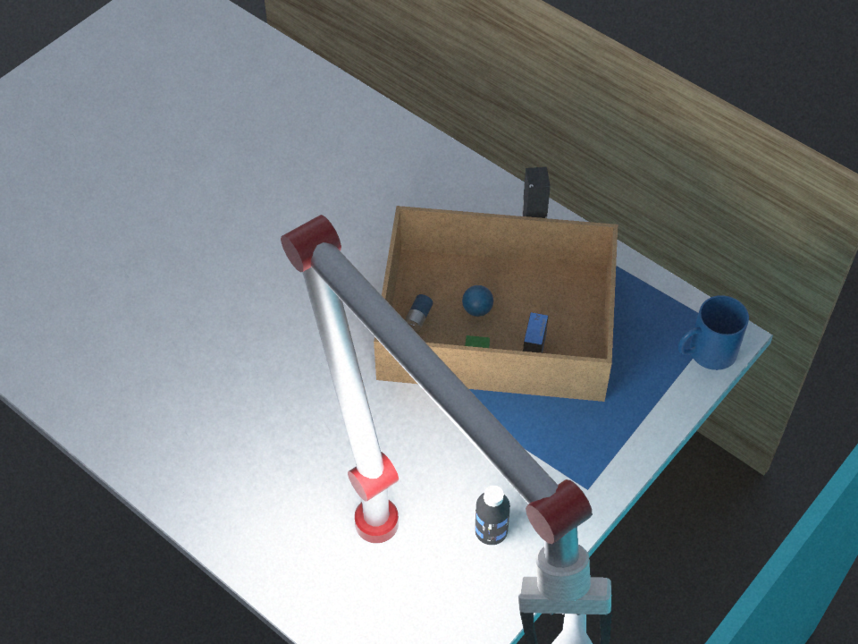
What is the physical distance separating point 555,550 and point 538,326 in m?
0.786

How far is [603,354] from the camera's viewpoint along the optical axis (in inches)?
94.02

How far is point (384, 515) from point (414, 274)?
53.2 cm

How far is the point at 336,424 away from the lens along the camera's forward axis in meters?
2.346

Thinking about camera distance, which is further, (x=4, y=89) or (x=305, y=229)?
(x=4, y=89)

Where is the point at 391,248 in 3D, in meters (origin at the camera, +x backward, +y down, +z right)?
(-2.415, -0.131, -0.066)

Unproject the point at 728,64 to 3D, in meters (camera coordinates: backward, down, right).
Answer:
(-4.103, -0.773, 0.902)

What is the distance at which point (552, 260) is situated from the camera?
8.326 ft

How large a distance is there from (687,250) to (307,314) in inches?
35.56

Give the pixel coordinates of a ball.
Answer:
[477, 300]

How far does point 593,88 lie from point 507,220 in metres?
0.481

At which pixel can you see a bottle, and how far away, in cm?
(492, 516), 213.9 cm

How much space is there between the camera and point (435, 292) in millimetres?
2504

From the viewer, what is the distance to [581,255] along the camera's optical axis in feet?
8.252

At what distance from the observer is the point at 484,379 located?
2.356 meters

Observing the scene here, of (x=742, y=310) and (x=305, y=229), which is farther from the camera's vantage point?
(x=742, y=310)

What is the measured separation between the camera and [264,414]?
2358 millimetres

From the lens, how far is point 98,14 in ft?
9.654

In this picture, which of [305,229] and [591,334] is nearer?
[305,229]
